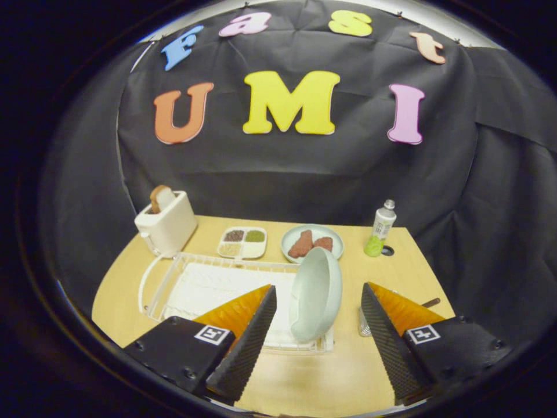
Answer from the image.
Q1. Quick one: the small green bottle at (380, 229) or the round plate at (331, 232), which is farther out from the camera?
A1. The round plate.

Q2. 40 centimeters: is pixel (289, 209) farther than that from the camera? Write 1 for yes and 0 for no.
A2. 1

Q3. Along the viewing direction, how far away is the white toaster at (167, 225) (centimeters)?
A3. 49.6 centimeters.

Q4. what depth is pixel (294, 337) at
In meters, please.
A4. 0.292 meters.

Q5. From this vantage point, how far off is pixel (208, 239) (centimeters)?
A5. 63.4 centimeters.

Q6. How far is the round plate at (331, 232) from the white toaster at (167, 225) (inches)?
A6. 21.2 inches.

